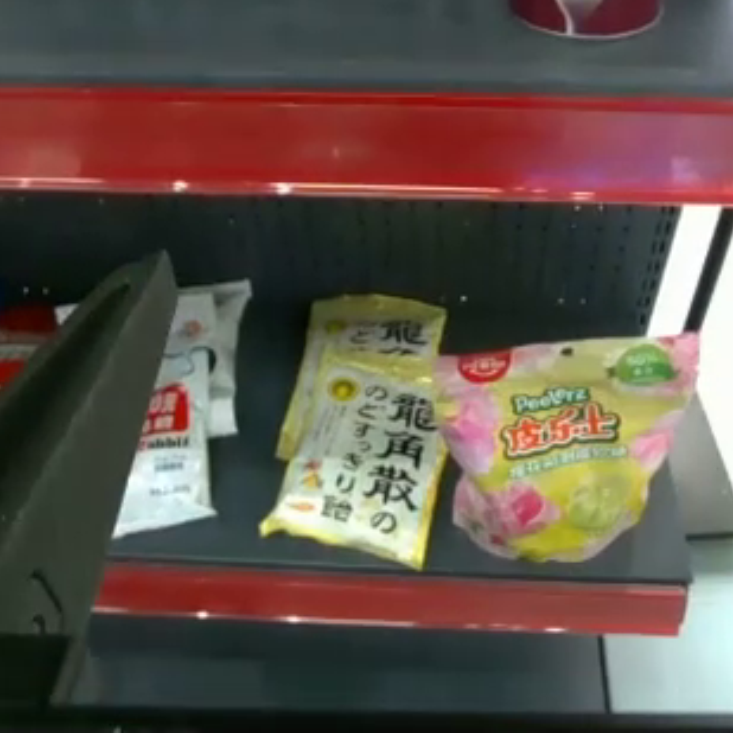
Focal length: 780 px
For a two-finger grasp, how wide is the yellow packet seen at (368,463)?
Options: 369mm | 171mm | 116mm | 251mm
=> 116mm
